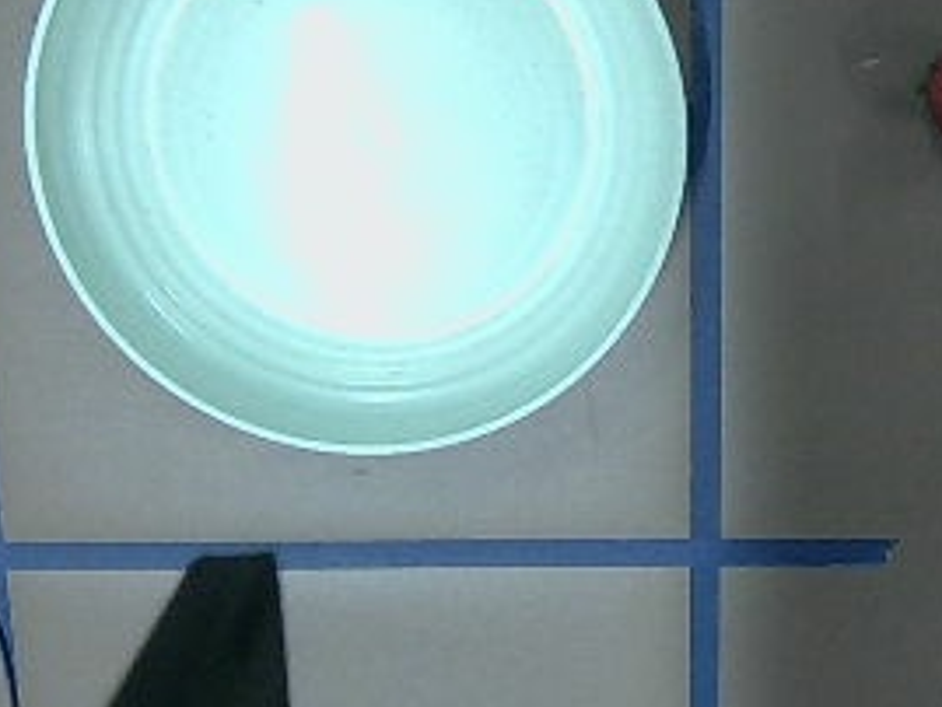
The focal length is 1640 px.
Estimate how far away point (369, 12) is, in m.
0.49
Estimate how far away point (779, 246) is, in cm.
51.4
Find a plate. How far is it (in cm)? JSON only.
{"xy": [358, 124], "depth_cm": 50.0}
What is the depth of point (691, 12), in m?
0.50
